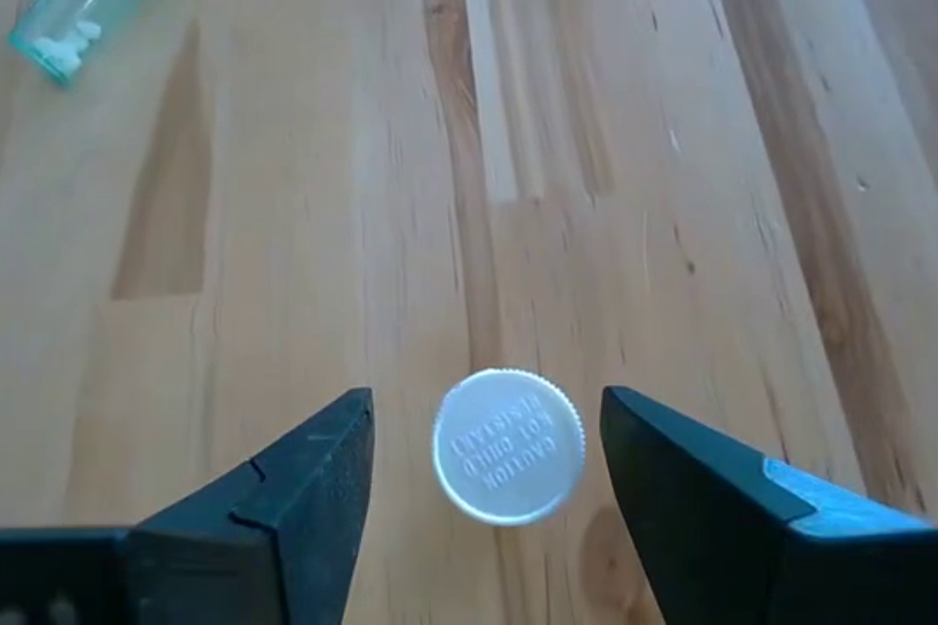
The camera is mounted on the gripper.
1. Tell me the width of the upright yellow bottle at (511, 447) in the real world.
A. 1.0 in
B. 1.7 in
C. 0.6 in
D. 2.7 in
A
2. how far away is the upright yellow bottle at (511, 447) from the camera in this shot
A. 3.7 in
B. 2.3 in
A
